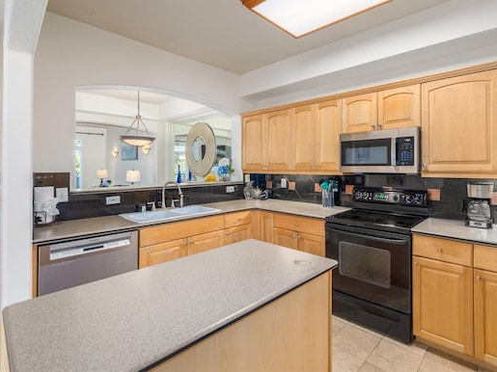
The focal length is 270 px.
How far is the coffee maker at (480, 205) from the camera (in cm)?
210.5
